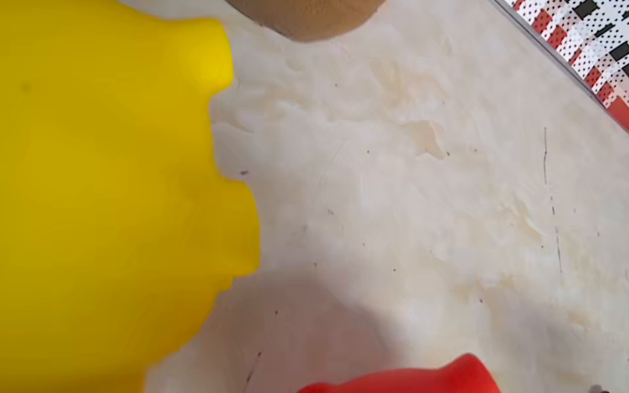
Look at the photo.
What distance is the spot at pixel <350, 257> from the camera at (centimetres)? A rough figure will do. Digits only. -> 26
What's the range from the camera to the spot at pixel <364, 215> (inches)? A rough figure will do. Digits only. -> 11
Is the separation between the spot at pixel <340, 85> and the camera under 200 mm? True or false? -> false
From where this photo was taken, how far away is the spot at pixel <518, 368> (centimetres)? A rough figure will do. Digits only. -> 30
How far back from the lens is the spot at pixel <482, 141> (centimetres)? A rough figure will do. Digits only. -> 37
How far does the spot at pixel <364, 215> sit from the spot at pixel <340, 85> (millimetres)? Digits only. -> 85
